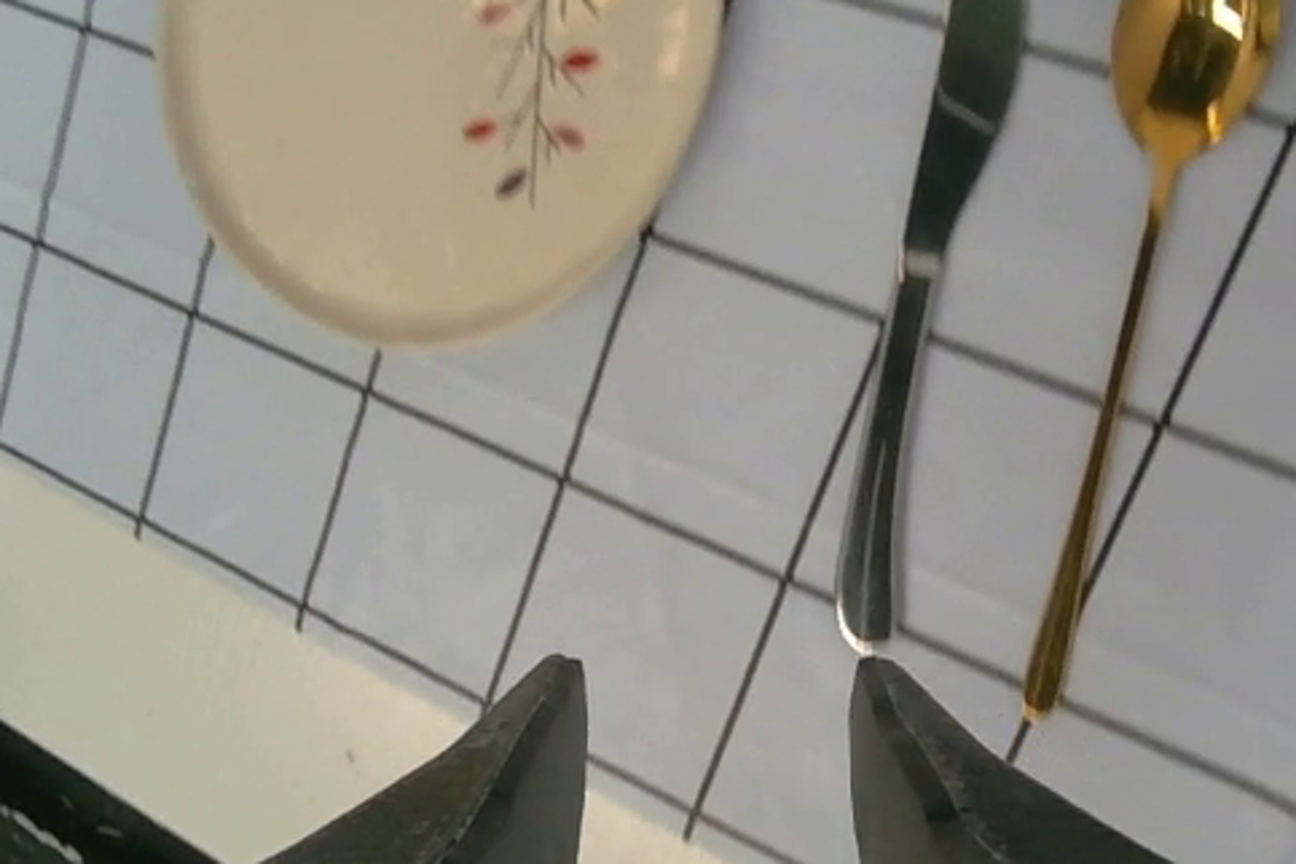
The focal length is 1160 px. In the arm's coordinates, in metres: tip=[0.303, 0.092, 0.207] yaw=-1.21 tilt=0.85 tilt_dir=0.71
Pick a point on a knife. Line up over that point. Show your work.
Knife: at (978, 65)
Spot straight below the gripper: (971, 533)
Error right in the image ~ -0.001 m
Error up in the image ~ 0.131 m
Image right, in the arm's axes = (cos(yaw), sin(yaw)) = (cos(-1.21), sin(-1.21)) = (0.353, -0.936)
Image up, in the arm's axes = (-sin(yaw), cos(yaw)) = (0.936, 0.353)
Move = error right * image right + error up * image up = -0.001 * (0.353, -0.936) + 0.131 * (0.936, 0.353) = (0.122, 0.047) m
Goal = tip + move = (0.303, 0.092) + (0.122, 0.047) = (0.425, 0.139) m
Length of the move = sqrt(0.122**2 + 0.047**2) = 0.131 m
Already lined up (within 0.02 m)? 0.131 >= 0.02, so no
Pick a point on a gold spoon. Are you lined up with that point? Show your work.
Gold spoon: at (1200, 12)
Spot straight below the gripper: (971, 533)
Error right in the image ~ 0.056 m
Error up in the image ~ 0.132 m
Image right, in the arm's axes = (cos(yaw), sin(yaw)) = (cos(-1.21), sin(-1.21)) = (0.353, -0.936)
Image up, in the arm's axes = (-sin(yaw), cos(yaw)) = (0.936, 0.353)
Move = error right * image right + error up * image up = 0.056 * (0.353, -0.936) + 0.132 * (0.936, 0.353) = (0.143, -0.006) m
Goal = tip + move = (0.303, 0.092) + (0.143, -0.006) = (0.446, 0.086) m
Length of the move = sqrt(0.143**2 + (-0.006)**2) = 0.143 m
Lined up (within 0.02 m)? 0.143 >= 0.02, so no
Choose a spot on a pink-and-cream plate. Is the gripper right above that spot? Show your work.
Pink-and-cream plate: at (433, 57)
Spot straight below the gripper: (971, 533)
Error right in the image ~ -0.175 m
Error up in the image ~ 0.148 m
Image right, in the arm's axes = (cos(yaw), sin(yaw)) = (cos(-1.21), sin(-1.21)) = (0.353, -0.936)
Image up, in the arm's axes = (-sin(yaw), cos(yaw)) = (0.936, 0.353)
Move = error right * image right + error up * image up = -0.175 * (0.353, -0.936) + 0.148 * (0.936, 0.353) = (0.077, 0.216) m
Goal = tip + move = (0.303, 0.092) + (0.077, 0.216) = (0.380, 0.308) m
Length of the move = sqrt(0.077**2 + 0.216**2) = 0.229 m
Lined up (within 0.02 m)? 0.229 >= 0.02, so no
